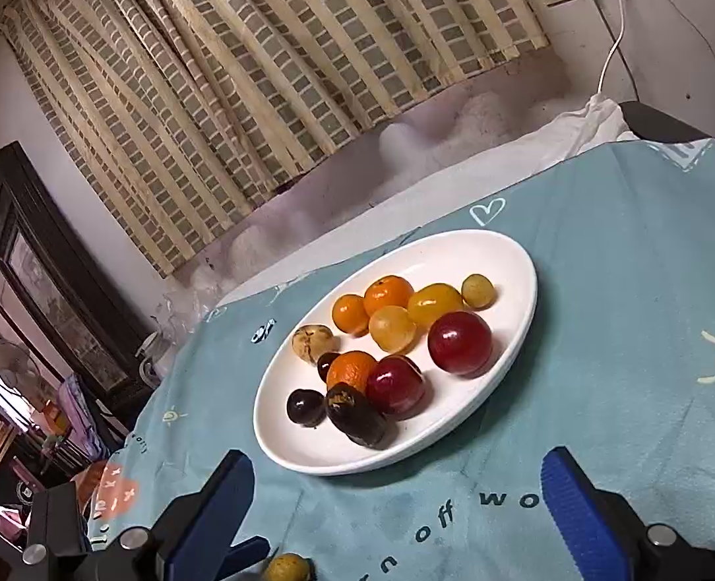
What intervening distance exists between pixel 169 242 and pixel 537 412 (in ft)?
4.51

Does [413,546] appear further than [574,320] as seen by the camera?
No

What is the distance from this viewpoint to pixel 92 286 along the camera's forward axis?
1471 millimetres

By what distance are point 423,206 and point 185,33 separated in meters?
0.87

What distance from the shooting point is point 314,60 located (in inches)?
37.55

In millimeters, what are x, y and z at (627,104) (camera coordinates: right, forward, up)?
(391, 466, 300)

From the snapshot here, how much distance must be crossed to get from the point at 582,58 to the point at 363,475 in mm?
1090

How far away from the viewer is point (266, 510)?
10.72 inches

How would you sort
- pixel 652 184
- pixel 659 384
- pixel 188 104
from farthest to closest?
1. pixel 188 104
2. pixel 652 184
3. pixel 659 384

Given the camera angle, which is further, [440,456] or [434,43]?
[434,43]

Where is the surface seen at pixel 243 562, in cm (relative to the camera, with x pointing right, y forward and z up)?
(-8.1, 21.4, -17.3)

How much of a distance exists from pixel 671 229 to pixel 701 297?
2.94 inches

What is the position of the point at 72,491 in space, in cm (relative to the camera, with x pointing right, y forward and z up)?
(-13.7, 13.7, -8.6)

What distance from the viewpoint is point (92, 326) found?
1461 mm

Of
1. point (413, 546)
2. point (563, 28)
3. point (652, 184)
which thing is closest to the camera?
point (413, 546)

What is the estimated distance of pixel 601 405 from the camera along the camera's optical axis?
0.17 meters

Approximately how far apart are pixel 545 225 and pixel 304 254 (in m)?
0.50

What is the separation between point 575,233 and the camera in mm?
288

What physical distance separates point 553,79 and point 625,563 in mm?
1118

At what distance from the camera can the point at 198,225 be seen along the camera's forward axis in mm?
1284

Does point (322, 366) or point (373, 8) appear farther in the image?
point (373, 8)

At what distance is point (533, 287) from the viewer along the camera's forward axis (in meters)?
0.24

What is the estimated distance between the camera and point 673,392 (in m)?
0.14
